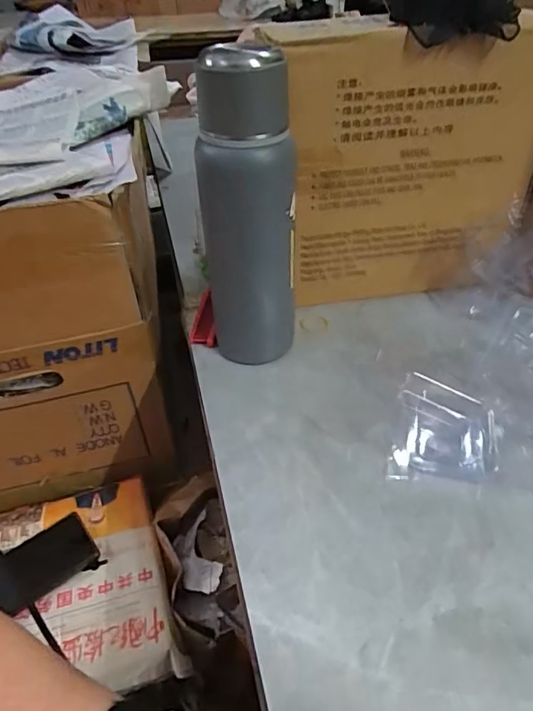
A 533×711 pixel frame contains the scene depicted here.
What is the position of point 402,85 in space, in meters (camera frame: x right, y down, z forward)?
(0.124, -0.247, 0.437)

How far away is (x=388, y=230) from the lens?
0.532 m

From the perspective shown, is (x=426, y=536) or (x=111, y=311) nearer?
(x=426, y=536)

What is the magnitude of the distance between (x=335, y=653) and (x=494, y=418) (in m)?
0.238

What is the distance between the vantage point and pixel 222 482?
39.4 cm

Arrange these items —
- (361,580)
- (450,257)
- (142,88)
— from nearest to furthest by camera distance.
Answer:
(361,580) → (450,257) → (142,88)

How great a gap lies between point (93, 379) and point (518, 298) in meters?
0.504

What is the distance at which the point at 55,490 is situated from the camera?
72.0 cm

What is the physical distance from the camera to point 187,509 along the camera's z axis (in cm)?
68.4

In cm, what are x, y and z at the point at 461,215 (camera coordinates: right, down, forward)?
(21.5, -15.4, 53.0)

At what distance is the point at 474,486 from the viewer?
38.4 cm

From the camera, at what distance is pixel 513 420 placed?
0.424 metres

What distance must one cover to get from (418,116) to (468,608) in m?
0.415

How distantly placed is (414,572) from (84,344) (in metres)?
0.424

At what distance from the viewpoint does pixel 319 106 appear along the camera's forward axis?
434mm

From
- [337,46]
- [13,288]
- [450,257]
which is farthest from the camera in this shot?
[450,257]

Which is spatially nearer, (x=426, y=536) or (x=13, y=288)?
(x=426, y=536)

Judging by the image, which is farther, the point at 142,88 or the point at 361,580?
the point at 142,88

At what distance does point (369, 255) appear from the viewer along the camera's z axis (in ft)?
1.802

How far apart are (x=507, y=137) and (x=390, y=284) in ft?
0.627

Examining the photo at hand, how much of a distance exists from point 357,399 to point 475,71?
1.054 ft

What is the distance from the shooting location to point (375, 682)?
0.942 ft

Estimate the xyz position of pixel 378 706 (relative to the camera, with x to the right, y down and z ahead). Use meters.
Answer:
(0.063, 0.197, 0.278)
